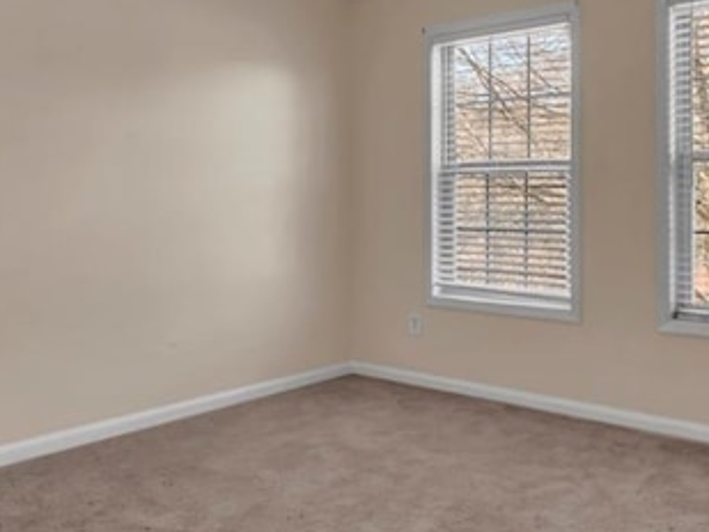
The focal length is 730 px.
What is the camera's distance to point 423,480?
309cm

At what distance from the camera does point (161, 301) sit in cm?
413

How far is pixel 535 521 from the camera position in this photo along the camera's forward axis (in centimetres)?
260

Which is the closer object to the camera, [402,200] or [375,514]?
[375,514]

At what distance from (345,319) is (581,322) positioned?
1.77m

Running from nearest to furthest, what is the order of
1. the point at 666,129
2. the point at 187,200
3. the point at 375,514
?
the point at 375,514
the point at 666,129
the point at 187,200

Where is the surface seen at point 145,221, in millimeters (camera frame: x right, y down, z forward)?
(-1044, -236, 4047)

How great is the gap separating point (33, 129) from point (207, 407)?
1684mm

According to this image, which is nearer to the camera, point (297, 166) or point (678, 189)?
point (678, 189)

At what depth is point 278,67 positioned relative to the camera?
15.0 feet

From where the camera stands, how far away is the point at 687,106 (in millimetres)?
3363

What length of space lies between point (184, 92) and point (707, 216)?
2810 millimetres

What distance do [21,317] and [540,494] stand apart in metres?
2.43

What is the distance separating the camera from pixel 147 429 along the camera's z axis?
13.2 ft

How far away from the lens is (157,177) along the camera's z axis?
161 inches

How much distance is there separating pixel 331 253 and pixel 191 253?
1.01 metres

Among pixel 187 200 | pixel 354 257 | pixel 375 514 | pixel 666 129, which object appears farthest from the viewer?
pixel 354 257

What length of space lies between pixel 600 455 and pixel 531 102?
200 centimetres

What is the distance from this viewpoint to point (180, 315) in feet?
13.8

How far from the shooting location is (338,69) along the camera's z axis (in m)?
4.90

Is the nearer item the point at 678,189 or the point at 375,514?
the point at 375,514

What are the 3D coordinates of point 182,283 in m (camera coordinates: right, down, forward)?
(-0.90, 0.09, 4.21)

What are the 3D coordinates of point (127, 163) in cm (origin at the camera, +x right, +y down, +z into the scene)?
(-111, -52, 396)
